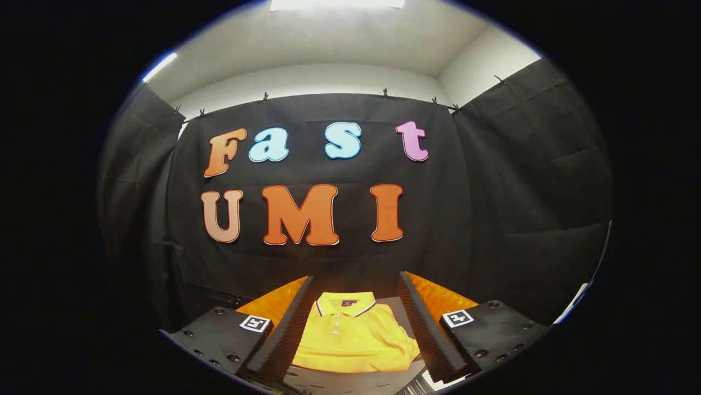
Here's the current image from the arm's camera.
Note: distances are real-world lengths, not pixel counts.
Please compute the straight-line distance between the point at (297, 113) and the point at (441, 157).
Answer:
103.8 cm
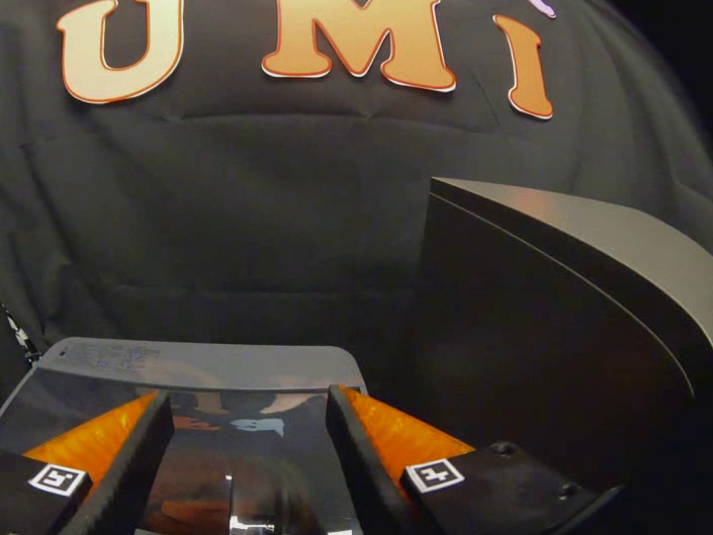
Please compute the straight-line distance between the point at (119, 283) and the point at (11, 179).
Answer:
39.5 cm
